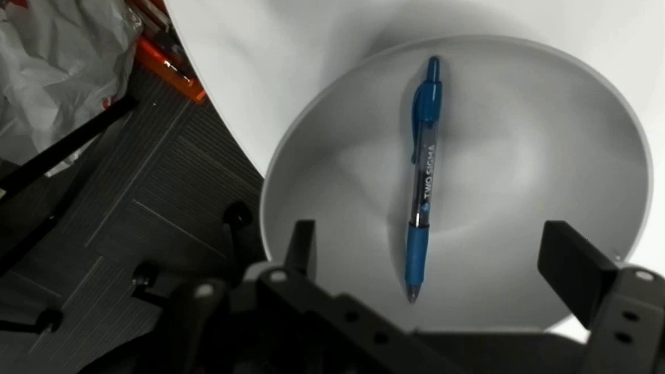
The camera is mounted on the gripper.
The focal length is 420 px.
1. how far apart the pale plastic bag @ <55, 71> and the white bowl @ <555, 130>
Around 773 mm
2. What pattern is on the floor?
Thin, light lines on dark grey
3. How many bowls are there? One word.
One
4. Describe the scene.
A blue pen with a clear middle section lies in a grey bowl on a white table, with black gripper fingers at the bottom of the view. To the left, a pale plastic bag and something orange-red are visible beyond the table, above a dark floor.
